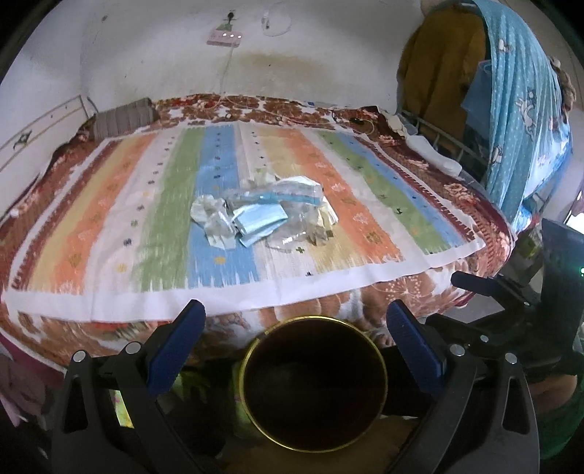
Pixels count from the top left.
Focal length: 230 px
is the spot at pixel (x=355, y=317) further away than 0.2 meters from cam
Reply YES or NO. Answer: YES
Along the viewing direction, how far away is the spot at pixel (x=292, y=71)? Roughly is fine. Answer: 1.04 meters
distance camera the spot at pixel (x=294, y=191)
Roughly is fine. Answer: 0.41 meters
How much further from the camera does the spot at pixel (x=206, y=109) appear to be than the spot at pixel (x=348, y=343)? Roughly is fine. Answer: 0.59 meters
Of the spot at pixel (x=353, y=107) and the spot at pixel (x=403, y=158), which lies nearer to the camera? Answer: the spot at pixel (x=403, y=158)
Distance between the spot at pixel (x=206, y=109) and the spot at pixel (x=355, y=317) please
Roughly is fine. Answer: 1.19 meters
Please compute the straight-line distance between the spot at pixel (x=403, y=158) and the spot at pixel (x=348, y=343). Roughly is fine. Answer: 0.98 meters
